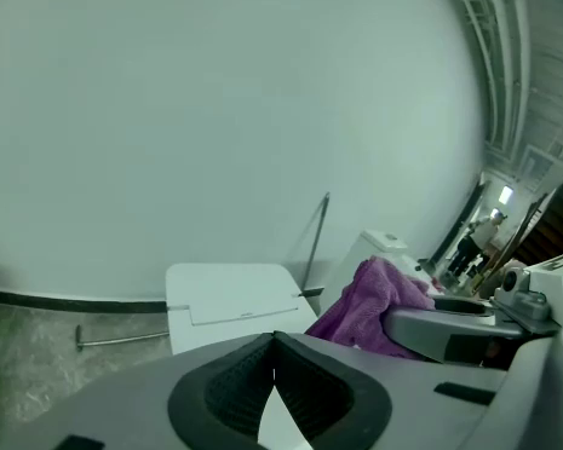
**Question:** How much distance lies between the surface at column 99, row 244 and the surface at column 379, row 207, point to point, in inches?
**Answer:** Approximately 59.2 inches.

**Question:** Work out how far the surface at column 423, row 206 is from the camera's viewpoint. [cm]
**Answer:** Approximately 152.3 centimetres.

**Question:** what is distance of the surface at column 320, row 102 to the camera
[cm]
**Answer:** Approximately 65.2 centimetres.

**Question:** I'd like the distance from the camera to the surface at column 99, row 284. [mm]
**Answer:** Approximately 555 millimetres.

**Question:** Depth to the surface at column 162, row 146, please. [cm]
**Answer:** Approximately 49.3 centimetres.

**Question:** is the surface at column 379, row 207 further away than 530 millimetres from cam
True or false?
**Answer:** True.

